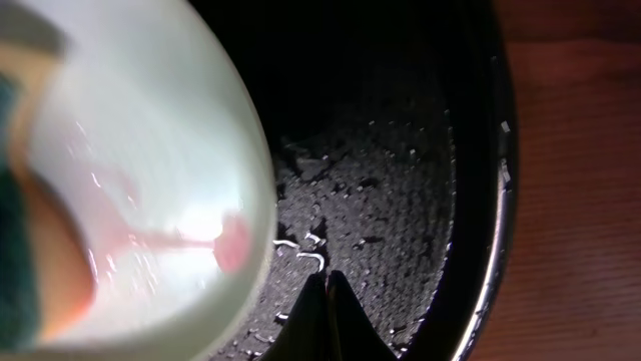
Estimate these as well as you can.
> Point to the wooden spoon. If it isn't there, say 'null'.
null
